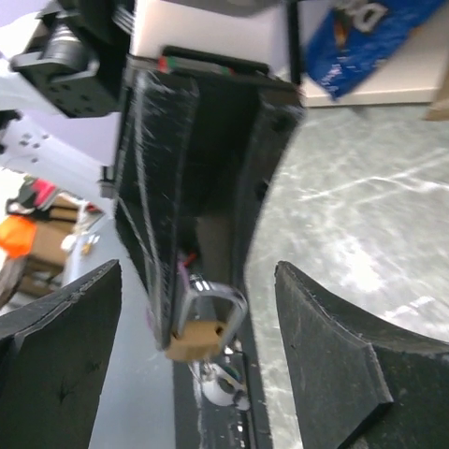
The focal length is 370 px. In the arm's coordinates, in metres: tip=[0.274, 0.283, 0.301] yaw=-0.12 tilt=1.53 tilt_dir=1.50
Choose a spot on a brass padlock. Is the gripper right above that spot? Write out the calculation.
Brass padlock: at (197, 340)
Spot straight below the gripper: (439, 386)
Gap right in the picture ≈ -0.032 m
Gap up in the picture ≈ -0.015 m (measured parallel to the ground, though from here the point appears above the landing spot)
Picture right, in the arm's axes = (cos(yaw), sin(yaw)) = (cos(-0.12), sin(-0.12)) = (0.993, -0.120)
Picture up, in the arm's axes = (-sin(yaw), cos(yaw)) = (0.120, 0.993)
Move = gap right * picture right + gap up * picture up = -0.032 * (0.993, -0.120) + (-0.015) * (0.120, 0.993) = (-0.034, -0.011) m
Goal = tip + move = (0.274, 0.283) + (-0.034, -0.011) = (0.240, 0.272) m
Distance to move = sqrt((-0.034)^2 + (-0.011)^2) = 0.036 m
Lined up (within 0.02 m)? 0.036 >= 0.02, so no
